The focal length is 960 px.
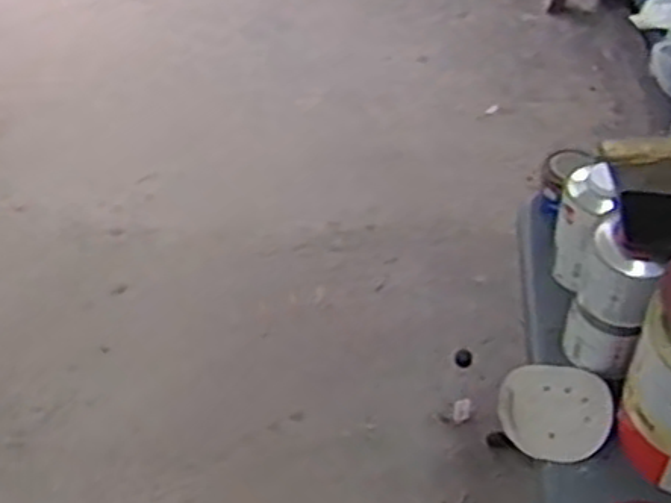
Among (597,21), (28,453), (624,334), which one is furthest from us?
(597,21)

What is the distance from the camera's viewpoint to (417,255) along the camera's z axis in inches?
86.32

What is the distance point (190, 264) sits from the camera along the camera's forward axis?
219.2 centimetres

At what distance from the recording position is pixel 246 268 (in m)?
2.171

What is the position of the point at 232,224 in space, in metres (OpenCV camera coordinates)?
(-0.255, -0.065, 2.405)

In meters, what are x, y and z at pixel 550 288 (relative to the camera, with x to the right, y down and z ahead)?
(0.278, 0.048, 1.237)

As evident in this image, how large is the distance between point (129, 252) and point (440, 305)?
0.712m

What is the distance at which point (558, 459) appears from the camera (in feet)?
3.516

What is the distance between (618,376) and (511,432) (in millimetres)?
141

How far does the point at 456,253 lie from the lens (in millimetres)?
2175

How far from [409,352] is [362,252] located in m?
0.286

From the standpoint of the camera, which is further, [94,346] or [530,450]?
[94,346]

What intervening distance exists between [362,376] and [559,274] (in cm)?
82.0

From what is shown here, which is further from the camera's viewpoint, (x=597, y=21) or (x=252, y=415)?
(x=597, y=21)

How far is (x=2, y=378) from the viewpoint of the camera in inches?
81.17

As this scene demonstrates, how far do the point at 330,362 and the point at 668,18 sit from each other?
38.37 inches

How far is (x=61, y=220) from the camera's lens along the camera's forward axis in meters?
2.247

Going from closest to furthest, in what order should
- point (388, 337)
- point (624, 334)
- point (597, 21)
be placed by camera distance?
point (624, 334) → point (388, 337) → point (597, 21)

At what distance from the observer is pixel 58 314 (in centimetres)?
212.1

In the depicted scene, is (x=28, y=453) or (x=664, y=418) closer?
(x=664, y=418)

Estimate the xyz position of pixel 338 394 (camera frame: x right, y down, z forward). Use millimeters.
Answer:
(6, 289, 1941)

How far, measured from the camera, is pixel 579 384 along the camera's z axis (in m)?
1.120

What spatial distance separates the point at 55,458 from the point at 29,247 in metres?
0.551
